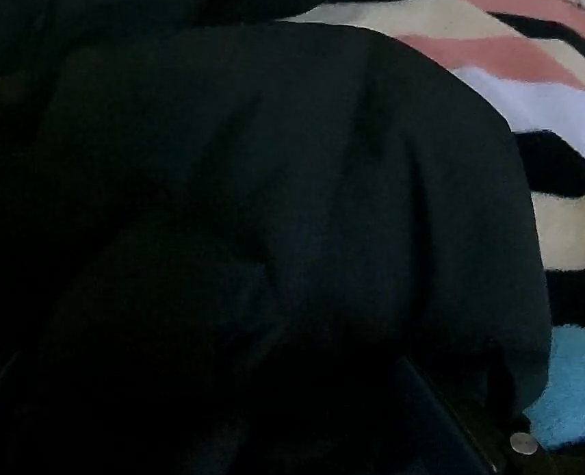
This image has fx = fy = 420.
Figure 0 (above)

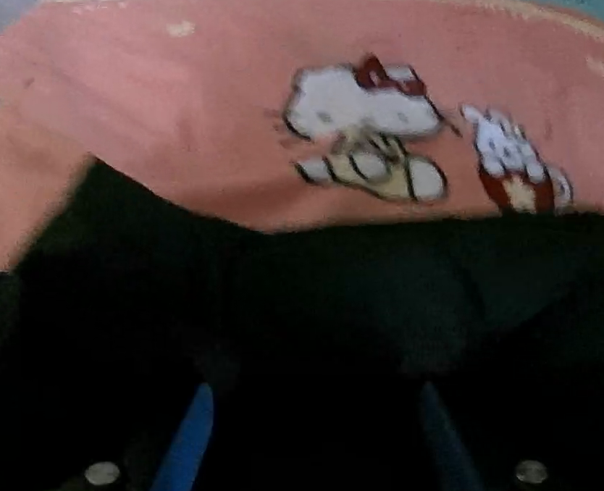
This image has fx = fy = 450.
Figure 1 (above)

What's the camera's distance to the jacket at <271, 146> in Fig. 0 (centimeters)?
Roughly 12.0 cm.
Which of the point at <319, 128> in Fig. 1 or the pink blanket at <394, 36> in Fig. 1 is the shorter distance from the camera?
The point at <319, 128> in Fig. 1, by the look of it.
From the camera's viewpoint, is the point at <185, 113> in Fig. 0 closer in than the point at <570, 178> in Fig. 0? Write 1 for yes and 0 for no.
1
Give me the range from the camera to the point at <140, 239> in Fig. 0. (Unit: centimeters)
Close to 11.1 cm.
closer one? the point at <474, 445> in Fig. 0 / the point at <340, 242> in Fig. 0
The point at <474, 445> in Fig. 0 is nearer the lens.
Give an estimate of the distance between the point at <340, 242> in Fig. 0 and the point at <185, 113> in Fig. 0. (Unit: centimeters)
approx 5.9 cm
